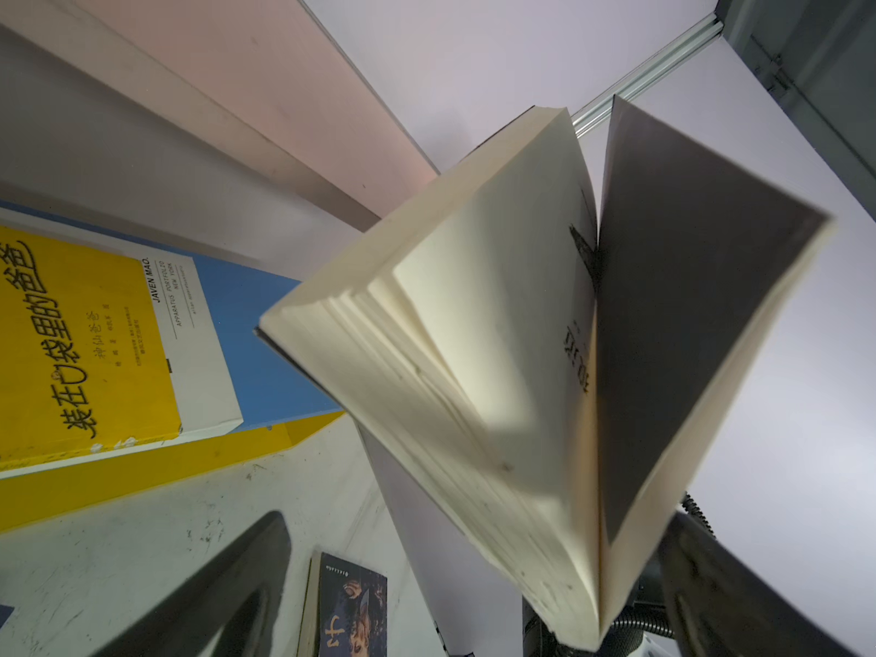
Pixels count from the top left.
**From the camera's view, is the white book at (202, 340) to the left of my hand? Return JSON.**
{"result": true}

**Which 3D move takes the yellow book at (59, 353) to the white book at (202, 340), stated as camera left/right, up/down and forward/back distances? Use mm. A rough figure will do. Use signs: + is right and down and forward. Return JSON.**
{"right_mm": 8, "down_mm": -3, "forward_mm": 110}

